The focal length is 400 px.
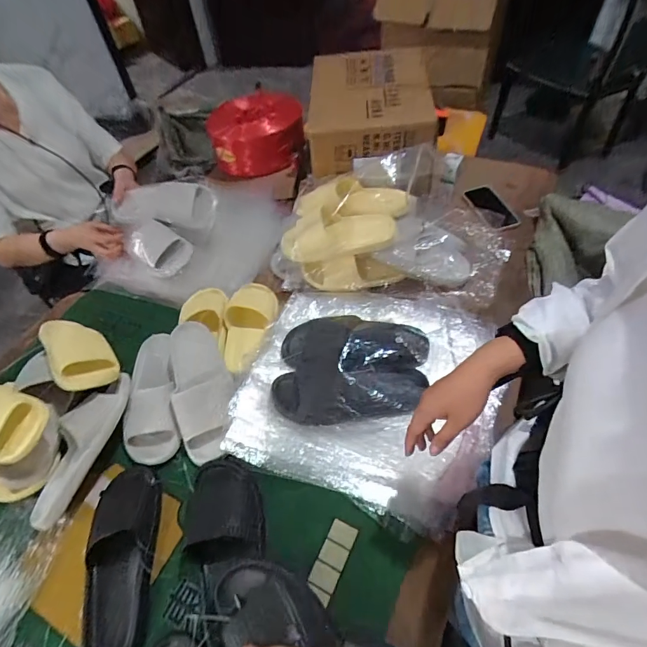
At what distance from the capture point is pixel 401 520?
0.59m

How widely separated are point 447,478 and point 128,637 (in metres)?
0.49

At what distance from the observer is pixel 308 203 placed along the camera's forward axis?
86.2 centimetres

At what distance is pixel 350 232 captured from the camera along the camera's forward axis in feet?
2.63

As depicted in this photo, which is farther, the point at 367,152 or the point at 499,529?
the point at 367,152

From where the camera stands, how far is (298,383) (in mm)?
664

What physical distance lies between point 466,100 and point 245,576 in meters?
1.89

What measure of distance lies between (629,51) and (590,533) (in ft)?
7.17

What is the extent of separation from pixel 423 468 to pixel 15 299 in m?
1.87

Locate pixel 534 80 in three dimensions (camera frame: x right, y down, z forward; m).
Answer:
(1.050, -1.212, 1.997)

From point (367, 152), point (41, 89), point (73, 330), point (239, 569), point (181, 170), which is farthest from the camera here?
point (181, 170)

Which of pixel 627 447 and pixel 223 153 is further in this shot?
pixel 223 153

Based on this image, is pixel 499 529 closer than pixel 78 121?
Yes

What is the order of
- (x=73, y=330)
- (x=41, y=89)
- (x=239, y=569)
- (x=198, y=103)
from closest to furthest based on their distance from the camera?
1. (x=239, y=569)
2. (x=73, y=330)
3. (x=41, y=89)
4. (x=198, y=103)

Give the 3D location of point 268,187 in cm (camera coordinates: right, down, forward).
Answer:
(-15.0, -37.1, 109.1)

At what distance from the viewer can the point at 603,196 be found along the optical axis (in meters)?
1.10

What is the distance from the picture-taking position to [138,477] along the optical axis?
2.153 feet

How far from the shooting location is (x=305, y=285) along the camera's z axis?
856mm

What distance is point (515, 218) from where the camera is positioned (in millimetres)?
944

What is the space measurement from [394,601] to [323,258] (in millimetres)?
585

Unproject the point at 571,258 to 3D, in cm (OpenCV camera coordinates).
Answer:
(52.5, -13.7, 85.0)

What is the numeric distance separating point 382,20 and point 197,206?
1813mm

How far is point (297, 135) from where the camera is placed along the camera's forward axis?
1042 millimetres
